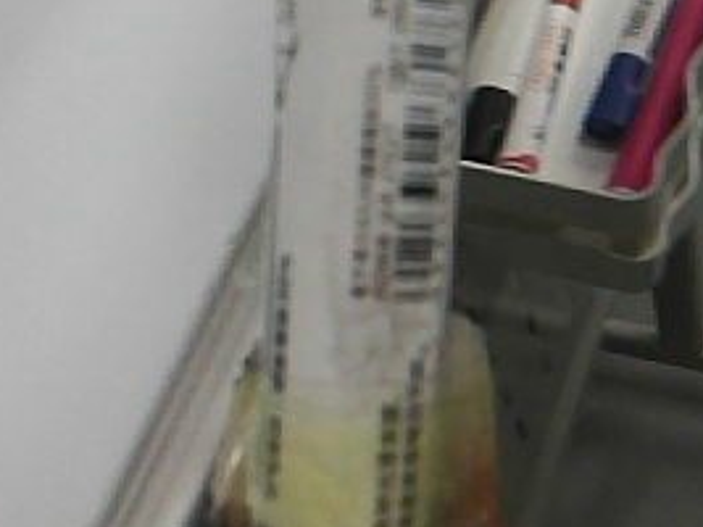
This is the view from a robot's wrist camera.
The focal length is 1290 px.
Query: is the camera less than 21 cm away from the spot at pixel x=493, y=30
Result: no
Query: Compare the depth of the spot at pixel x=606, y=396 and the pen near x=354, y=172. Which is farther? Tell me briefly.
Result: Farther: the spot at pixel x=606, y=396
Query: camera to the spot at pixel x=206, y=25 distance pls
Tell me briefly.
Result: Maybe 26.7 cm.
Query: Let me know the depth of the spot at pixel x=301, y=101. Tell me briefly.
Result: It's 9.8 cm away.
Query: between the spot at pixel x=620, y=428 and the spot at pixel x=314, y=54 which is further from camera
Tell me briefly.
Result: The spot at pixel x=620, y=428, by depth.
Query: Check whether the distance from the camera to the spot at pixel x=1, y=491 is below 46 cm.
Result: yes
